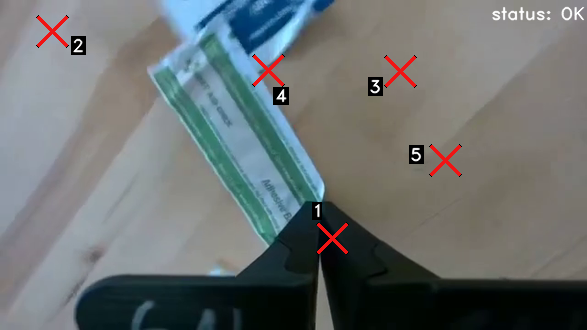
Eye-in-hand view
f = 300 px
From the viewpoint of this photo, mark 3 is 10 centimeters away.
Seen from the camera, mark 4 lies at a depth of 10 centimeters.
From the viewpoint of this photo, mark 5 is 10 centimeters away.
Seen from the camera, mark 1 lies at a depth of 8 centimeters.
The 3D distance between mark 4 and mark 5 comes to 7 centimeters.
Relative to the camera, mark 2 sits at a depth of 11 centimeters.
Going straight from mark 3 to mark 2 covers 13 centimeters.
